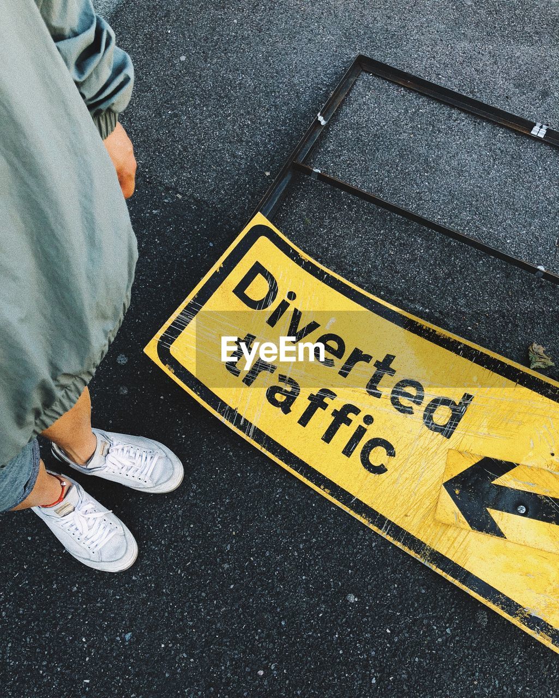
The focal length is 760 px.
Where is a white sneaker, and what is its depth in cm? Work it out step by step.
Location: (130, 463)
Endpoints: (52, 446), (184, 473)
Apparent size = √((184 − 52)² + (473 − 446)²) = 135 px
Physical size ≈ 27.0 cm
Depth = focal length × physical size ÷ apparent size = 760 × 27.0 ÷ 135 = 152.0 cm
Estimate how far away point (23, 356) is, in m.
0.948
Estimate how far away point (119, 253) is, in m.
1.048
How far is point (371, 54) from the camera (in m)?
2.091
